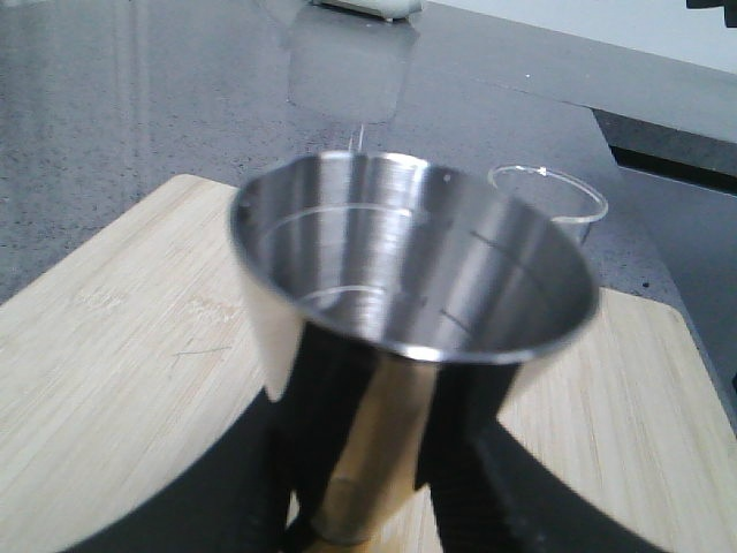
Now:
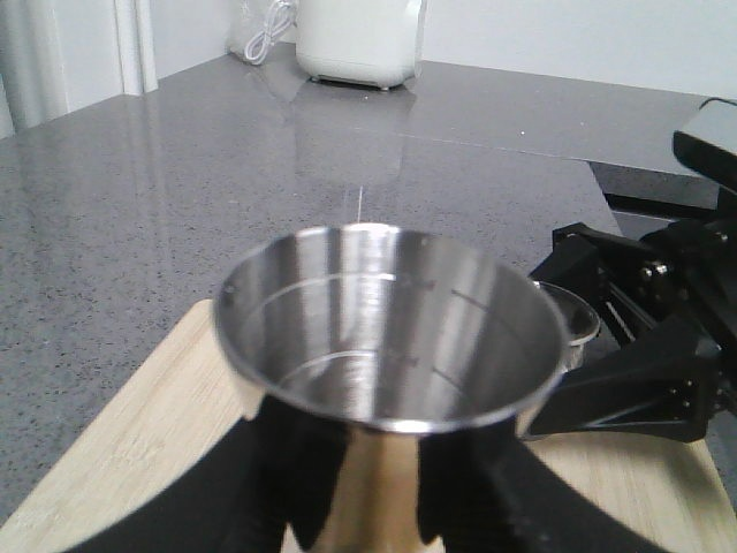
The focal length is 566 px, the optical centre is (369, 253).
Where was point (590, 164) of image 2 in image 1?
[592, 110]
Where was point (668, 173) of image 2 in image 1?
[670, 128]
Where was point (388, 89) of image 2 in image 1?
[392, 20]
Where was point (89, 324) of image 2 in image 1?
[55, 188]
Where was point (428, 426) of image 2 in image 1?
moved
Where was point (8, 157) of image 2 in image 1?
out of view
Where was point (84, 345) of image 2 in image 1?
[49, 206]
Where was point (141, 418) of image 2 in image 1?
[105, 271]
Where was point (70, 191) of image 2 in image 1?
[46, 68]
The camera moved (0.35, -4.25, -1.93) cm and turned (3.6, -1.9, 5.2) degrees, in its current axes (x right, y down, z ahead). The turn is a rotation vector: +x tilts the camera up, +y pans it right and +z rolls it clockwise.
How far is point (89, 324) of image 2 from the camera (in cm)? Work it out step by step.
Match in image 1: (55, 188)
Lens distortion: small
With the camera's turn undone = (55, 188) rotated by (-3.6, 1.9, -5.2) degrees = (77, 252)
Parallax in y = 252 − 324 = -72 px
Pixels from centre = 252 − 253 = -1 px
Depth = (focal length × move down − pixels from centre × move ahead) ÷ parallax = (566 × (-4.25) − (-1) × (-1.93)) ÷ (-72) = (-2405.5 − 1.93) ÷ (-72) = -2407.43 ÷ (-72) = 33.4 cm
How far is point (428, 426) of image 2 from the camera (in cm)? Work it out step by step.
Match in image 1: it moved, so can't triangulate
Estimated depth ≈ 6.6 cm
